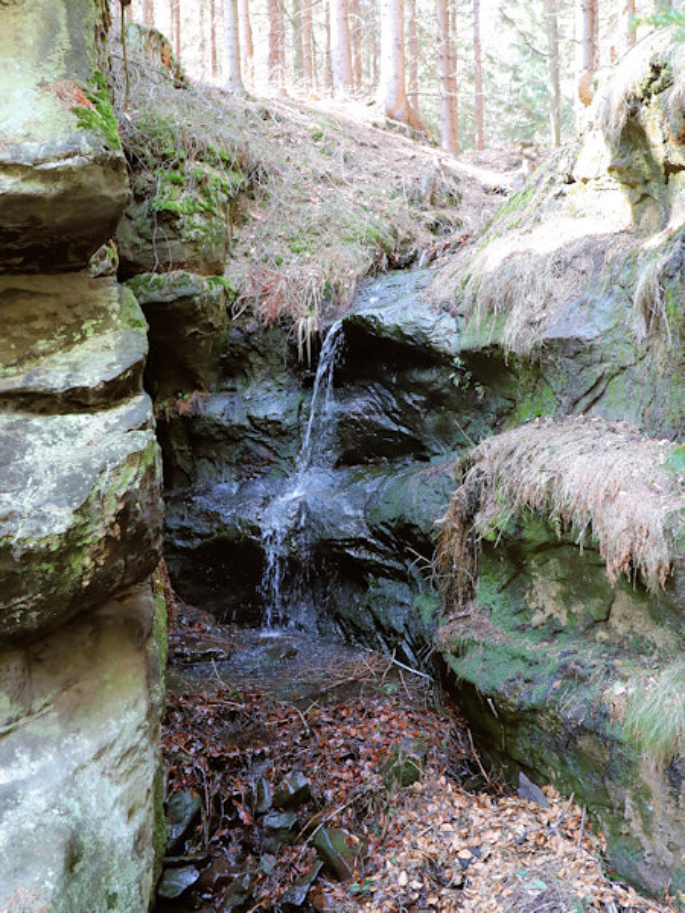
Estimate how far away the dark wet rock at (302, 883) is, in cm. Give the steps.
Edges: (321, 861), (287, 906)
Actual size ≈ 32.1 cm
Apparent size = √((321 - 287)² + (906 - 861)²) = 56 px
Focal length ≈ 660 px
Depth = focal length · actual size / apparent size = 660 · 32.1 / 56 = 378.3 cm
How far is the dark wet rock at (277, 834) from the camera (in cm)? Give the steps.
Edges: (274, 810), (274, 852)
Actual size ≈ 25.9 cm
Apparent size = 852 - 810 = 42 px
Depth = focal length · actual size / apparent size = 660 · 25.9 / 42 = 407.0 cm
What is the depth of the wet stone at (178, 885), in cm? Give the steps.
Edges: (158, 896), (194, 865)
Actual size ≈ 27.0 cm
Apparent size = √((194 - 158)² + (896 - 865)²) = 48 px
Depth = focal length · actual size / apparent size = 660 · 27.0 / 48 = 371.2 cm
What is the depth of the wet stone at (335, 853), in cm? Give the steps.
Edges: (319, 827), (353, 875)
Actual size ≈ 35.2 cm
Apparent size = √((353 - 319)² + (875 - 827)²) = 59 px
Depth = focal length · actual size / apparent size = 660 · 35.2 / 59 = 393.8 cm
